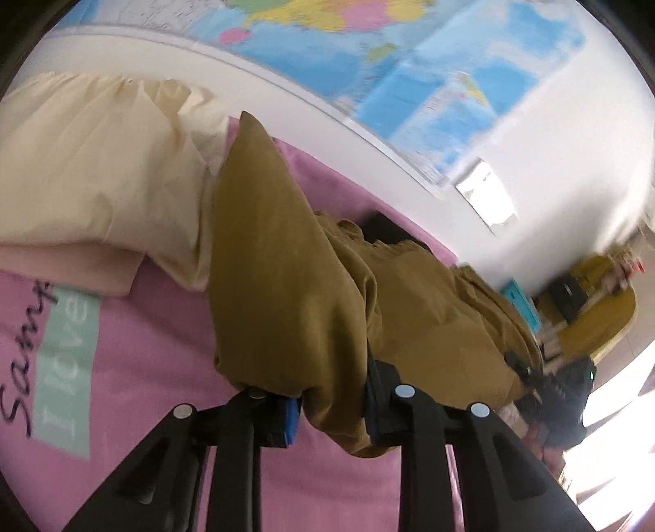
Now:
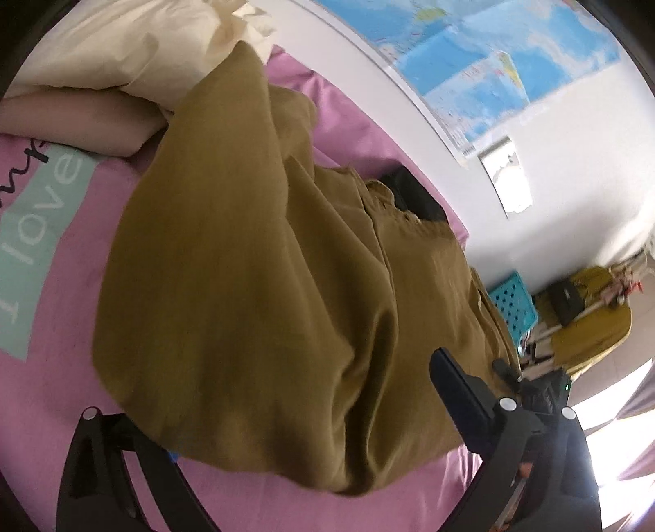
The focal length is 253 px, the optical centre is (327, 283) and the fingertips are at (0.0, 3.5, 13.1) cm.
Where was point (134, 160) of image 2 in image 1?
[130, 298]
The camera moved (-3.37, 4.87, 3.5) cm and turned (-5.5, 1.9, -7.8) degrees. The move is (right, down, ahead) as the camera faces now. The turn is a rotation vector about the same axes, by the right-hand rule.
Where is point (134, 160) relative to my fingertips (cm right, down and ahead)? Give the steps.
In image 1: (130, 298)
Lens distortion: too large to triangulate
Depth by eye ≈ 11.3 cm
Right of the camera ≈ -12.5 cm
Down from the camera ≈ -8.0 cm
Offset = (right, down, depth) − fingertips = (-12.5, -8.0, 11.3) − (0.0, 3.5, 13.1) = (-12.5, -11.5, -1.8) cm
Would the fingertips close on that exact spot? no
